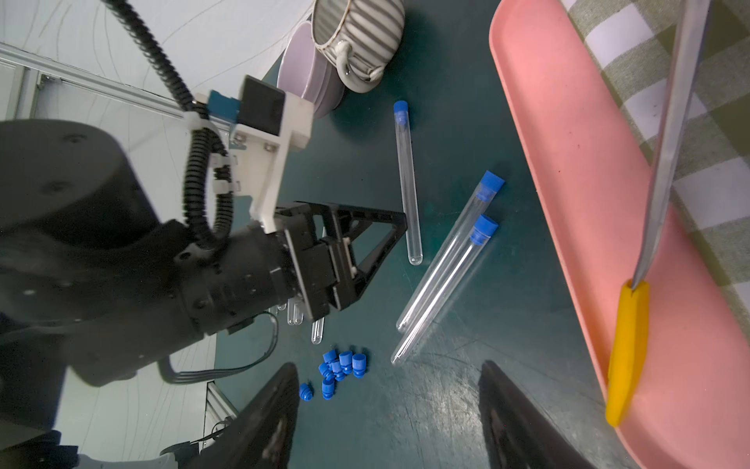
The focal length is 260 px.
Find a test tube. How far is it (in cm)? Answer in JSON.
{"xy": [490, 183], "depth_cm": 20.7}
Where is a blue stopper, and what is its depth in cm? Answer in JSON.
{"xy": [358, 360], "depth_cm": 29.3}
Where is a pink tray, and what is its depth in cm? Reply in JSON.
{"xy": [686, 424], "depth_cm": 13.0}
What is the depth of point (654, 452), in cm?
13.4
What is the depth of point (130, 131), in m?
0.691
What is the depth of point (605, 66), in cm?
15.9
